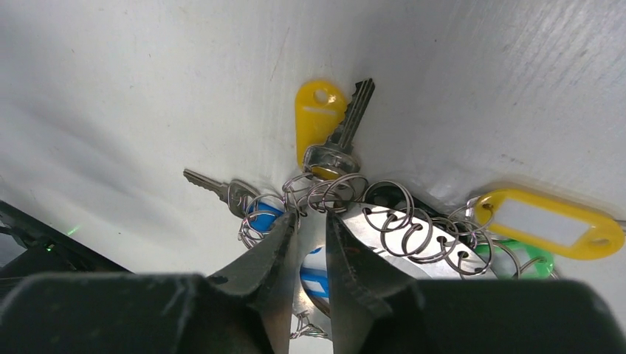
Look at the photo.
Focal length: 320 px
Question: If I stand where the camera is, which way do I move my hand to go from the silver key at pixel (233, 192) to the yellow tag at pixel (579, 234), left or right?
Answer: right

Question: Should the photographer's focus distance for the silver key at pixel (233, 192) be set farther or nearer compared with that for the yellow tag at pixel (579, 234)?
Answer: farther

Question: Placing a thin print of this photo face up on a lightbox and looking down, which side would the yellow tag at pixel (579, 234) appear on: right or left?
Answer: right

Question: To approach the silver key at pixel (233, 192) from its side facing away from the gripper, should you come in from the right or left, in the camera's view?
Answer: left

